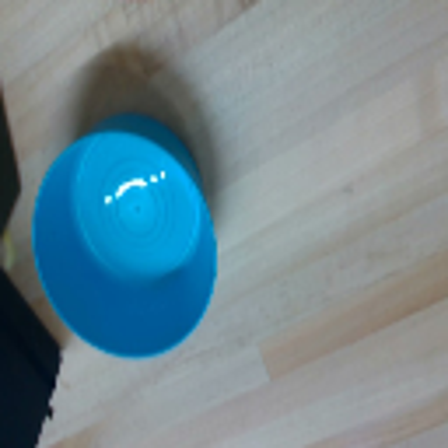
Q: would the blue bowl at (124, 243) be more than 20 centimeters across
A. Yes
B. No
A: B.
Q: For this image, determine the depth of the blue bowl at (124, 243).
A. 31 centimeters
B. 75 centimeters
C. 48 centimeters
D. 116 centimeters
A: A.
